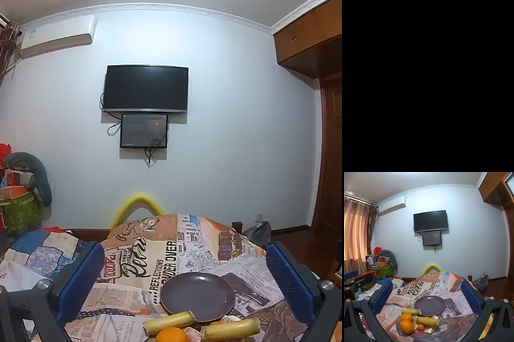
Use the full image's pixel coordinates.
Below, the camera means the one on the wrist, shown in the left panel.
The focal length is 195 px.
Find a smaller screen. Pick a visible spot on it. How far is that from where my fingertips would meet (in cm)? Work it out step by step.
Where the fingertips would meet: pixel (185, 238), depth ~ 13.1 cm
Smaller screen: pixel (144, 130), depth ~ 154.1 cm
Forward = object depth - fingertip depth = 154.1 - 13.1 = 141.0 cm
Right of the fingertips ~ -34.6 cm
Down from the fingertips ~ -50.9 cm
Total distance = sqrt(forward**2 + right**2 + down**2) = sqrt(141.0**2 + (-34.6)**2 + (-50.9)**2) = 153.8 cm
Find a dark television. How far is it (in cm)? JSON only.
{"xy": [145, 88], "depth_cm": 148.0}
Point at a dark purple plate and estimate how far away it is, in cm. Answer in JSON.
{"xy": [197, 296], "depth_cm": 45.6}
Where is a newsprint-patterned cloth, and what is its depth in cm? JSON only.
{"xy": [138, 262], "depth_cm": 64.3}
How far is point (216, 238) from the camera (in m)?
0.841
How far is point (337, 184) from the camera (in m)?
1.753
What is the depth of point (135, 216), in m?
1.722
